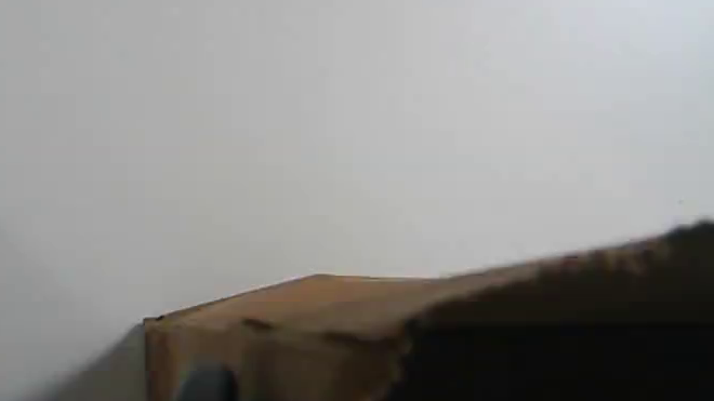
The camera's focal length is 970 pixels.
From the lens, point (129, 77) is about 338 millimetres away.
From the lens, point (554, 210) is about 381 millimetres away.
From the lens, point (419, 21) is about 373 millimetres away.
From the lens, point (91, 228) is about 328 millimetres away.
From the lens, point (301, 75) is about 357 millimetres away.
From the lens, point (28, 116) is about 326 millimetres away.
